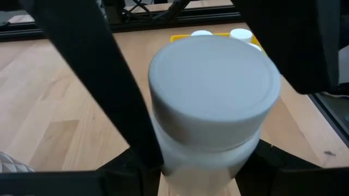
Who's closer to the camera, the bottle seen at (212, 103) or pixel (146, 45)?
bottle seen at (212, 103)
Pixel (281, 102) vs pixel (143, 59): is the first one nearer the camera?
Yes.
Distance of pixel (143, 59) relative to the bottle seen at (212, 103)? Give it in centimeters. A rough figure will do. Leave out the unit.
36
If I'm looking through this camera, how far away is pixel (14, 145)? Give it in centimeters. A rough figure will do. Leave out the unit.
26
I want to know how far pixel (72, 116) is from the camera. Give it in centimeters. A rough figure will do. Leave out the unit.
29
